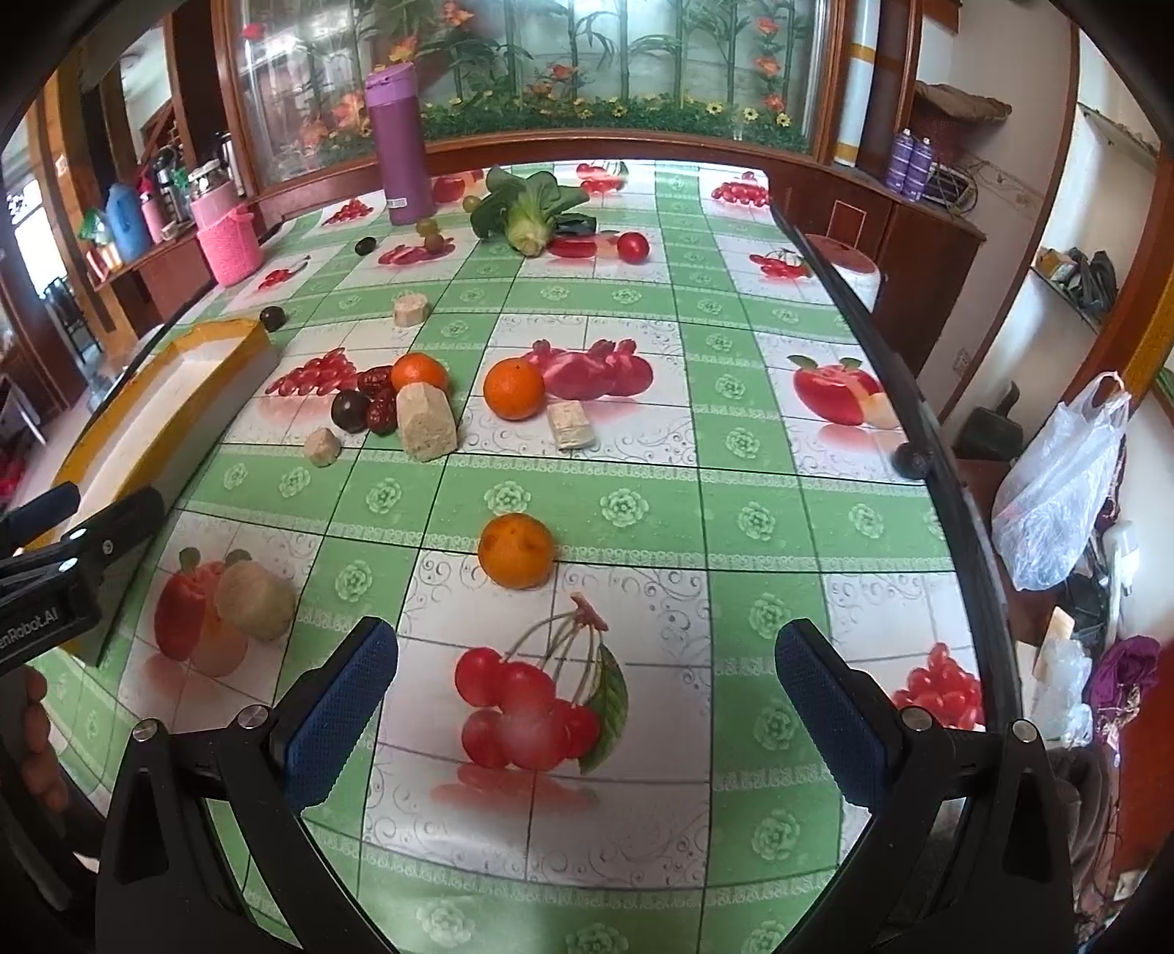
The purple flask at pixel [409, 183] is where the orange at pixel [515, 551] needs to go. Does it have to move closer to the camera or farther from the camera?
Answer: farther
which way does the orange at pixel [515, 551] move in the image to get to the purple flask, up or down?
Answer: up
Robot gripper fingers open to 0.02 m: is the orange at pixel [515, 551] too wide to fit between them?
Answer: Yes.
